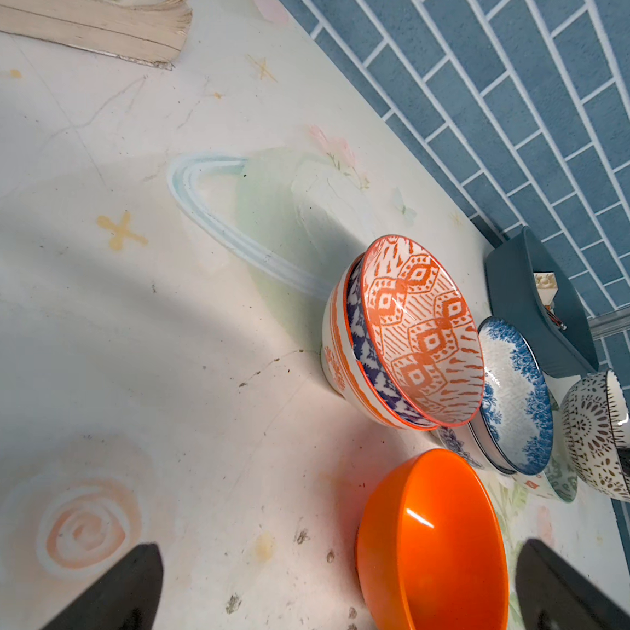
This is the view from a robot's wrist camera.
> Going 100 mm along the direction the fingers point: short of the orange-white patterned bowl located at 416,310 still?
yes
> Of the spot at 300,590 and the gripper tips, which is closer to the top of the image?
the gripper tips
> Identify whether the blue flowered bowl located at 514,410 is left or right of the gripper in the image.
right
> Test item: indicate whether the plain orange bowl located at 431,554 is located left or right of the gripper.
right
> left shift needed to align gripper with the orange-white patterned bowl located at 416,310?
no
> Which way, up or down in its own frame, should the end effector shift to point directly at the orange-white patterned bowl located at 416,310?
down
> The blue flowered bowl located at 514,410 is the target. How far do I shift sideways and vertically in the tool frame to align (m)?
0.156 m to the right / 0.110 m down
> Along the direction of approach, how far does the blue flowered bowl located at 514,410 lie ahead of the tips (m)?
0.198 m
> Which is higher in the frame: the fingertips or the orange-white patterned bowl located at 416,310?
the orange-white patterned bowl located at 416,310
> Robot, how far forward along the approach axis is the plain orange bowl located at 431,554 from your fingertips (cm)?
10.3 cm
